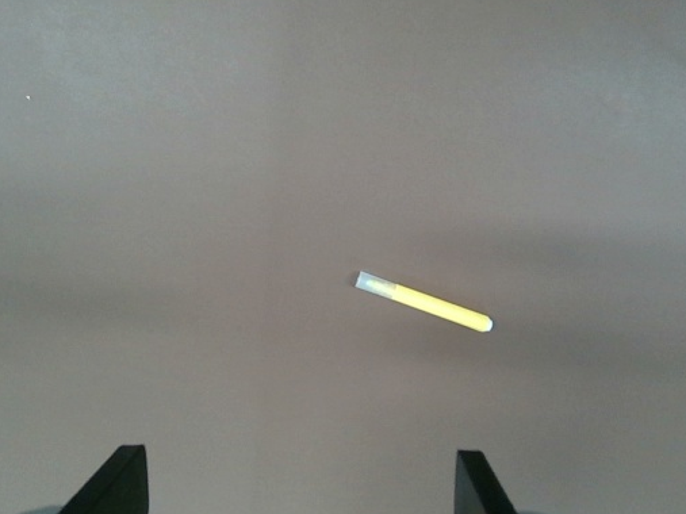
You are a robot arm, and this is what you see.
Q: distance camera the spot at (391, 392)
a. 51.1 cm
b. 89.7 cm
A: a. 51.1 cm
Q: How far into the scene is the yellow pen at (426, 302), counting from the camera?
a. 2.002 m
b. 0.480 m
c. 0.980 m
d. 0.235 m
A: b. 0.480 m
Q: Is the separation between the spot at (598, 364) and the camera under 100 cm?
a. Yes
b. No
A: a. Yes
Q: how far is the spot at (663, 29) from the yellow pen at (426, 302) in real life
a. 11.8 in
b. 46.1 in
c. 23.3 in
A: a. 11.8 in
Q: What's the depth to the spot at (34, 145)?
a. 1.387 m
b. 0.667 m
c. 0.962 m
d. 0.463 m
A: d. 0.463 m
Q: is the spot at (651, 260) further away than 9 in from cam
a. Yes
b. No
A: a. Yes
